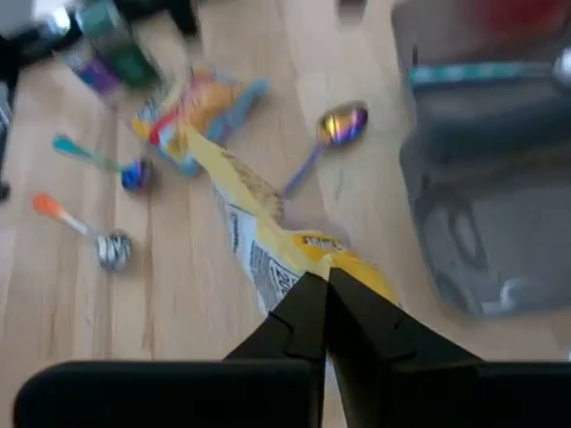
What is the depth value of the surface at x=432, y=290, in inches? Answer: The surface at x=432, y=290 sits about 12.3 inches away.
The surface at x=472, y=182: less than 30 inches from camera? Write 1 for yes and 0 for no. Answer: 1
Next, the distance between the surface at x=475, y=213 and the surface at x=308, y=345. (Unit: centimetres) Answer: Best guess: 31.1 centimetres.
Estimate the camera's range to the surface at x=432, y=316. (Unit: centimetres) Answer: I'd say 30.6 centimetres.
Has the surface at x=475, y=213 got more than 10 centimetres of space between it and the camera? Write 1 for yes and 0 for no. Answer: 1
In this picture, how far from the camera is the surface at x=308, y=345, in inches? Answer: I'd say 2.4 inches.
